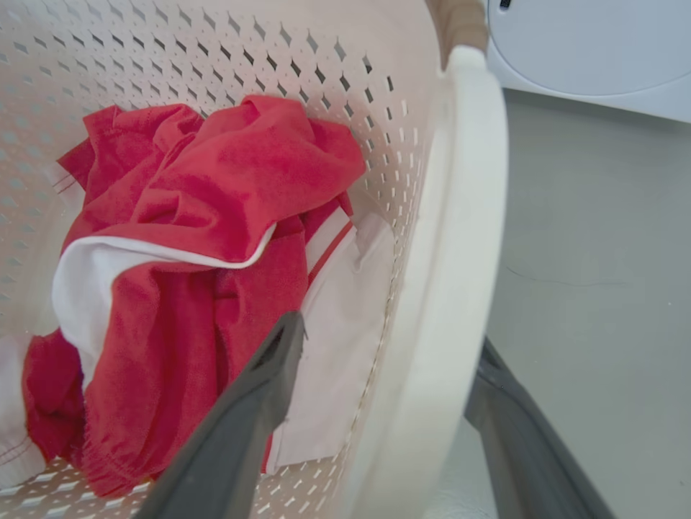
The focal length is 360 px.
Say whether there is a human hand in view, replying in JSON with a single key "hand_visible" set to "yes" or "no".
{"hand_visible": "no"}

Check whether the surface at [661, 33] lies at a greater depth than the surface at [580, 389]. Reply YES or NO.
NO

Let me know the depth of the surface at [509, 326]. Answer in inches. Answer in a sentence.
I'd estimate 7.5 inches.

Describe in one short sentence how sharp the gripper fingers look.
The gripper fingers look blurry and out of focus.

If I'm looking through this camera, how far away is the white appliance at [628, 50], in inches? Tell me briefly.
Close to 5.8 inches.

How much is the distance from the surface at [580, 389] to the surface at [685, 418], in inches? Tell me briefly.
approx 2.2 inches

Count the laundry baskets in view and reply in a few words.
One laundry basket

